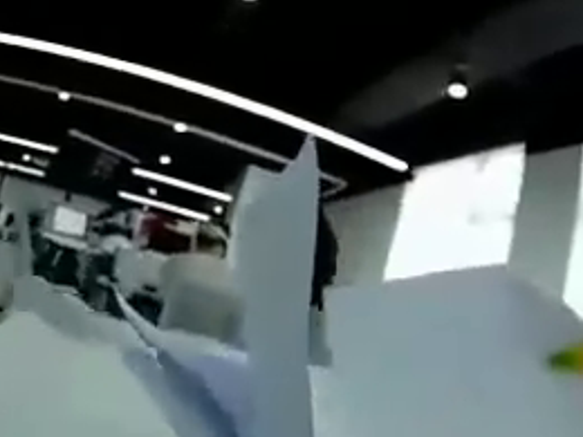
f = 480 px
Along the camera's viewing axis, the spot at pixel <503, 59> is 2.96 m out.
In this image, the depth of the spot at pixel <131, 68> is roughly 3.84 m.
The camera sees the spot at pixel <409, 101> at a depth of 3.96 m.
